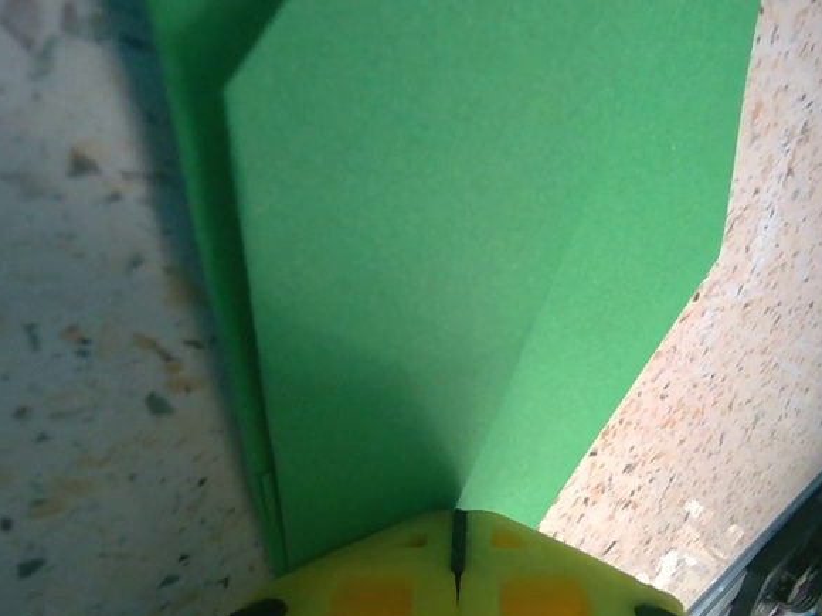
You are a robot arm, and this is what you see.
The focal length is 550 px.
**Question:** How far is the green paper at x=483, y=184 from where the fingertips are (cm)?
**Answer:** 5.9

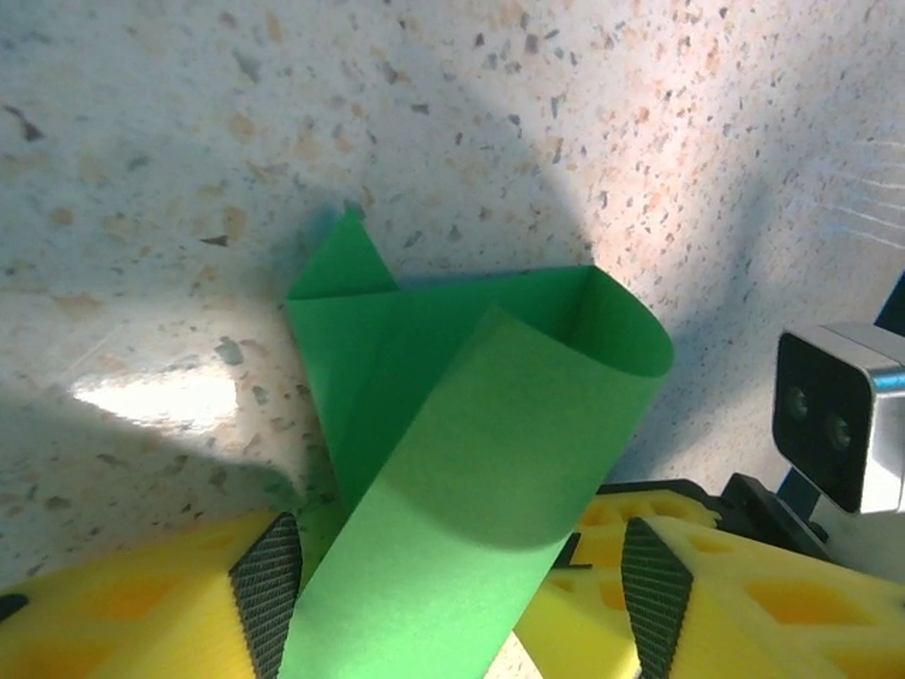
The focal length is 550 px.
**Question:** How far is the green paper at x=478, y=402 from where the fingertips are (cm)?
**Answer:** 2.8

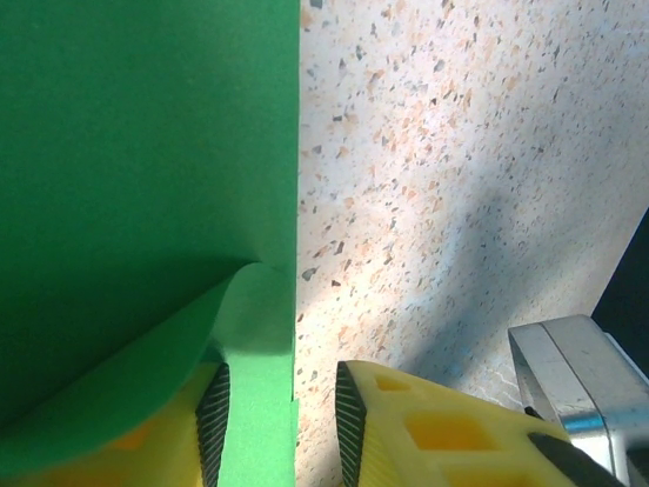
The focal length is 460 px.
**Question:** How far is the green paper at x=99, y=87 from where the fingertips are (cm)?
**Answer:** 6.6

